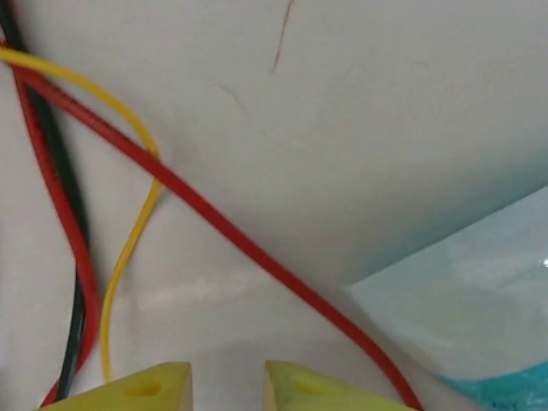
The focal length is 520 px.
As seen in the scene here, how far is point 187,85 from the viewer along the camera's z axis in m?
0.101

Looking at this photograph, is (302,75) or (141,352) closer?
(302,75)

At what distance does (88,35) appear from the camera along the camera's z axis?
9.8 cm

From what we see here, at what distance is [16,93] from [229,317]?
0.068 metres

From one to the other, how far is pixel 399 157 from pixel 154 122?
0.163 ft

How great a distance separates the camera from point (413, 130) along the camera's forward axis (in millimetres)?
102

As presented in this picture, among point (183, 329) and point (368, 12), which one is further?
point (183, 329)

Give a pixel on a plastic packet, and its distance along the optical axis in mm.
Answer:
(538, 322), 98 mm

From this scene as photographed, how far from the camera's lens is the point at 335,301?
0.382 feet

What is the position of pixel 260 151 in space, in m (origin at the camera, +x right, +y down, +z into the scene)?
(-0.003, -0.011, 0.105)

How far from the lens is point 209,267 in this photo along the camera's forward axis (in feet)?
0.378

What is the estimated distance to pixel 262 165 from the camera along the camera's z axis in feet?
0.348

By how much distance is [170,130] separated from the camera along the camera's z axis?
0.342ft

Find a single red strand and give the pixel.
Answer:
(237, 237)

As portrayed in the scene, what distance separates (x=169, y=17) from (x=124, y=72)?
1.4 cm

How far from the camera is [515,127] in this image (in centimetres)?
10.1

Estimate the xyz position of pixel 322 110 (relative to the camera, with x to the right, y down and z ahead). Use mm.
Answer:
(9, -19, 102)

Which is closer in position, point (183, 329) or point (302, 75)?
point (302, 75)
